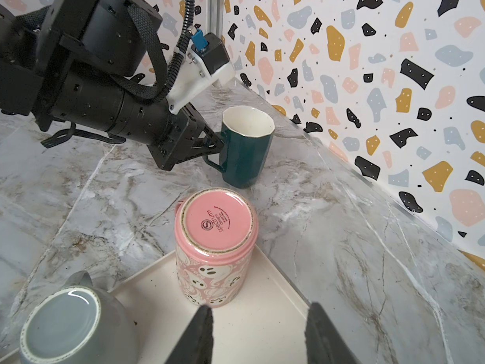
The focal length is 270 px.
The tray at (x=259, y=324) is the target; the vertical direction the teal mug at (x=238, y=172) needs to travel in the image is down.
Pushing the teal mug at (x=238, y=172) to the pink mug at (x=215, y=218) moves it, in depth from the camera, closer
the on-screen vertical direction for getting the pink mug at (x=215, y=218) to the tray at (x=259, y=324) is down
